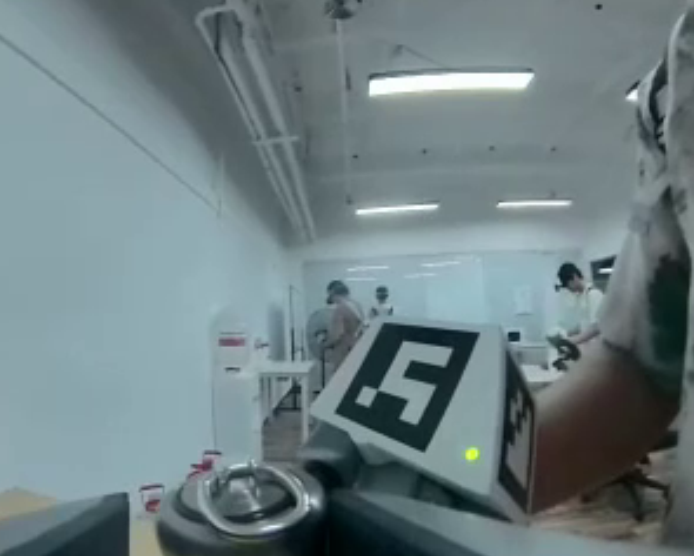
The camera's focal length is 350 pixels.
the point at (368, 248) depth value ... 611cm
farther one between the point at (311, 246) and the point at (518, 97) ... the point at (311, 246)
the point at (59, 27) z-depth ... 96cm
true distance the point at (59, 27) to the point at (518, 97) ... 481cm
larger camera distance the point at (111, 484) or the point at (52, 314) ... the point at (111, 484)
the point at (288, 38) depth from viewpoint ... 299cm
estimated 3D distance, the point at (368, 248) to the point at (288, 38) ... 365cm
